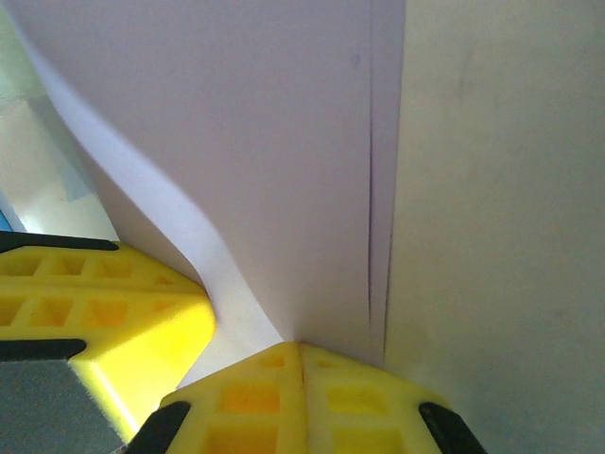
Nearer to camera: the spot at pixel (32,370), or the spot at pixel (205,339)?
The spot at pixel (32,370)
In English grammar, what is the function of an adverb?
An adverb modifies a verb, an adjective, another adverb or a whole clause.
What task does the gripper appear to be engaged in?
Handling sheets of paper
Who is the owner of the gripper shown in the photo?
The photo cannot show that
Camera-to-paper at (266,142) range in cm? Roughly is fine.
7 cm
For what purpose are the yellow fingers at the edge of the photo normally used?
Gripping and holding objects
